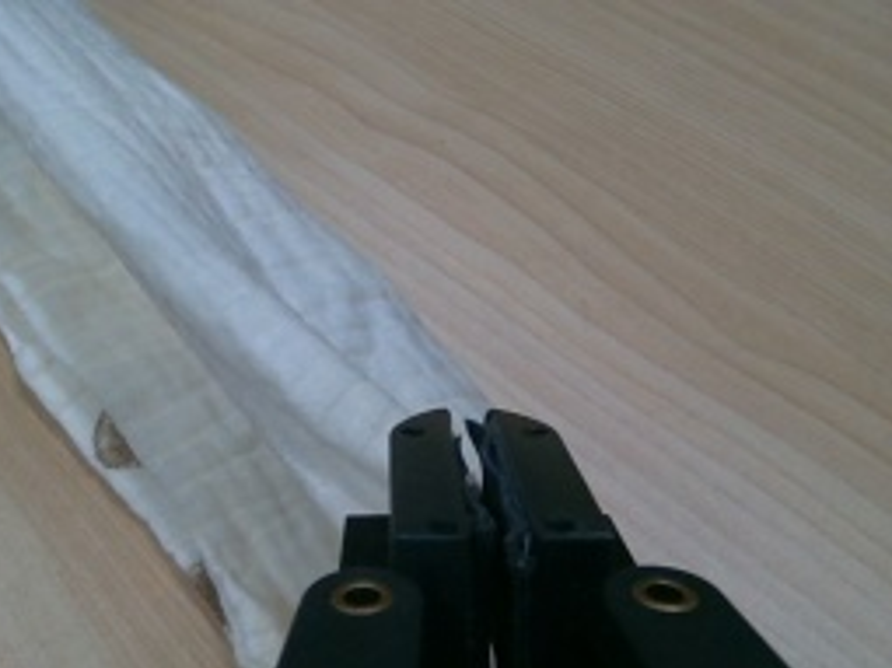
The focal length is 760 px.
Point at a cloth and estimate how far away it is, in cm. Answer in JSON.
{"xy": [211, 428], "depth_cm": 17.9}
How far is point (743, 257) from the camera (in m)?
0.207
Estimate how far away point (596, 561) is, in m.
0.074
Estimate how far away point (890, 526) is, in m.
0.164
